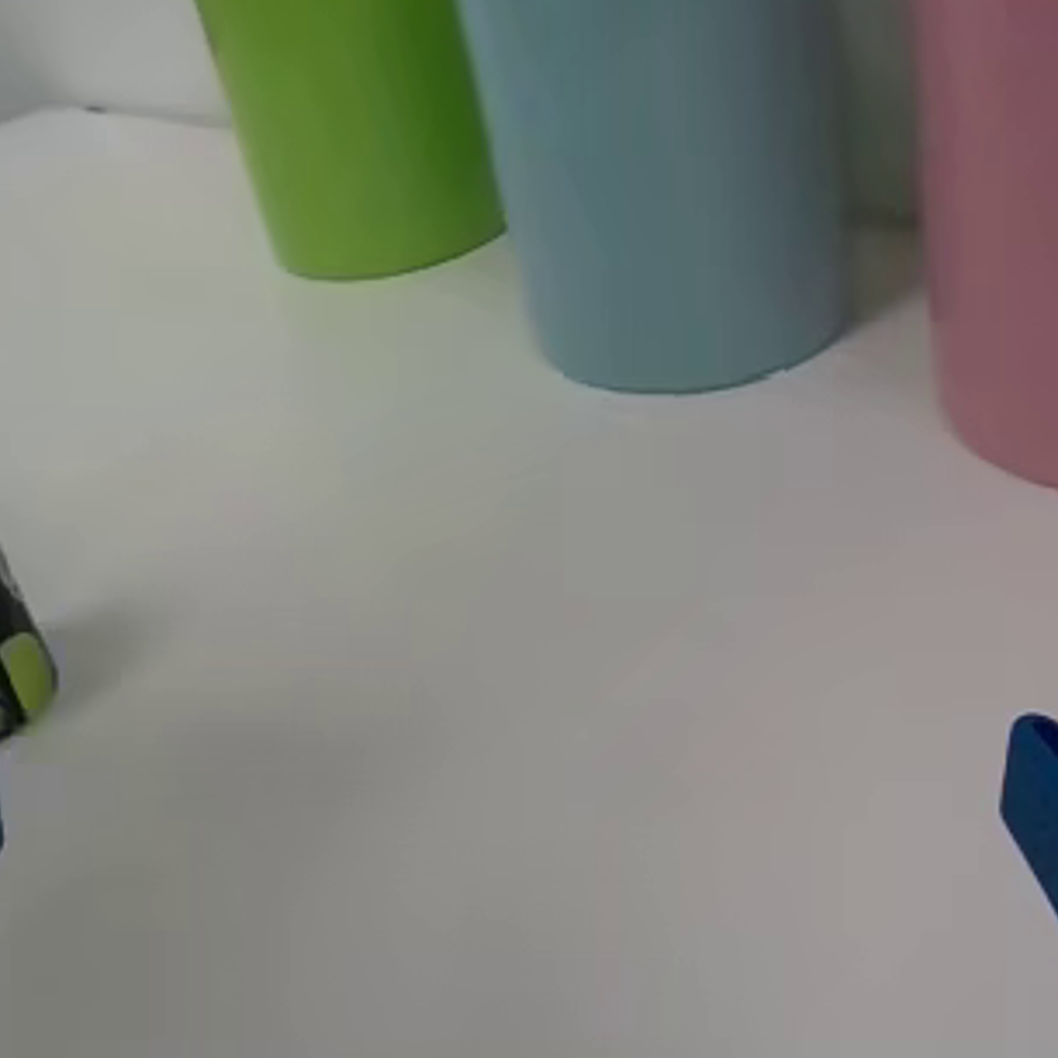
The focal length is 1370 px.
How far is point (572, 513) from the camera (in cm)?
51.3
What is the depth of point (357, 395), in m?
0.625
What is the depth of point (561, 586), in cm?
47.5
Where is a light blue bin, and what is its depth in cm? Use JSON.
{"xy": [648, 25], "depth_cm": 49.5}
